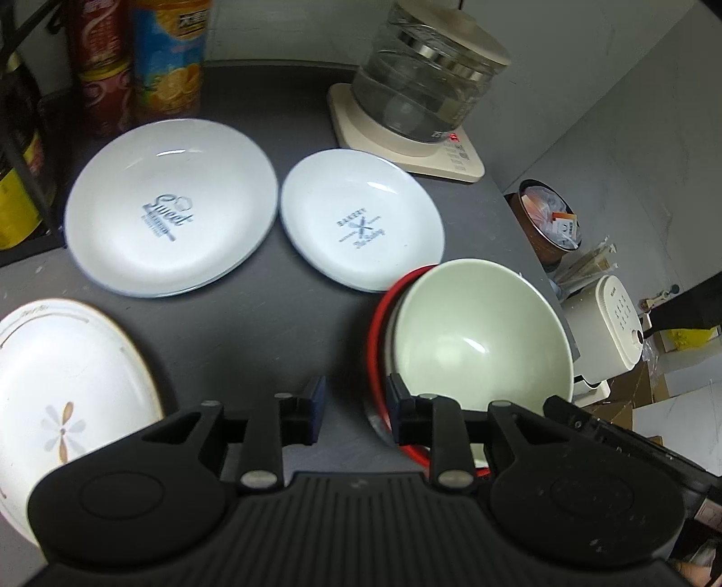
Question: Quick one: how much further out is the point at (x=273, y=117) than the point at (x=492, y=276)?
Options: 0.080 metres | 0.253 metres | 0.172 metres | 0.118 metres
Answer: 0.118 metres

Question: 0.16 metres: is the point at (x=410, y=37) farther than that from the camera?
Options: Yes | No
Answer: Yes

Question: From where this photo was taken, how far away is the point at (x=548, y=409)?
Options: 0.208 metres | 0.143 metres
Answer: 0.208 metres

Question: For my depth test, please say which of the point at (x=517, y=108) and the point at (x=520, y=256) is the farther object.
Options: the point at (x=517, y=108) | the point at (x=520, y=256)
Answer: the point at (x=517, y=108)

